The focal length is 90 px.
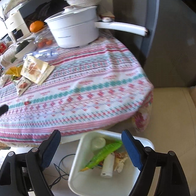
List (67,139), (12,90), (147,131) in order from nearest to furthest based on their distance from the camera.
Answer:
(67,139), (12,90), (147,131)

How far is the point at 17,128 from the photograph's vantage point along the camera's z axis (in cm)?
21.1

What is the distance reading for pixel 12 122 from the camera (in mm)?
222

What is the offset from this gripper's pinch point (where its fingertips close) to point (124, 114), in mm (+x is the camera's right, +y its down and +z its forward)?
(70, -9, 83)

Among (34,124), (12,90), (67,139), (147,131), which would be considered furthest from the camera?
(147,131)

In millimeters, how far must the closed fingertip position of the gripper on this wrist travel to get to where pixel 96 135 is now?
161

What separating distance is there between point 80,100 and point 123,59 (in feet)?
0.668

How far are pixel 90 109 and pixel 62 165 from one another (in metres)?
0.446

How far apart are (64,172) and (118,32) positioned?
1008 millimetres

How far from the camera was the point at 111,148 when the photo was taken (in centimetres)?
28.6

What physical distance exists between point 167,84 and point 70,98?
2.130 ft

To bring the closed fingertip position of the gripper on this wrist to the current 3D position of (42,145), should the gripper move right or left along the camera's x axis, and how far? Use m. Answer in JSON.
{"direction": "left", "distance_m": 0.045}

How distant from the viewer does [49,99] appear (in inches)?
10.00

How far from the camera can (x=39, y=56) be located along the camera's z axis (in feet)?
1.020

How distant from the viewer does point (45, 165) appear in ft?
0.184

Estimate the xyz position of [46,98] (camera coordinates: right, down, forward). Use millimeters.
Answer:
(-157, -1, 257)

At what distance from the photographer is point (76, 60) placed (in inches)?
12.74

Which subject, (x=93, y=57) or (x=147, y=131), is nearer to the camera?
(x=93, y=57)

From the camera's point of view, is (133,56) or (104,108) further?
(133,56)

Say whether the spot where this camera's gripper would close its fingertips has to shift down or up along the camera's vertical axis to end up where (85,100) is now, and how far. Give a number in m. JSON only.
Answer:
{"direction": "up", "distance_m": 0.042}

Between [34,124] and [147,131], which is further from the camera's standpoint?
[147,131]

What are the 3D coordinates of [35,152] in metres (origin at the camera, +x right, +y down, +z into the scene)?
(-0.055, 0.047, 0.058)

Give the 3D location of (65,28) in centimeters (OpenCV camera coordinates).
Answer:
(-11.4, -26.7, 26.5)

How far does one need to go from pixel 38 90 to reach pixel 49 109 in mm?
101

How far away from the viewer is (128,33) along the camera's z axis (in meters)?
0.442

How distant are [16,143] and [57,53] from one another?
41.6 centimetres

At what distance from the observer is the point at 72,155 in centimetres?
43.7
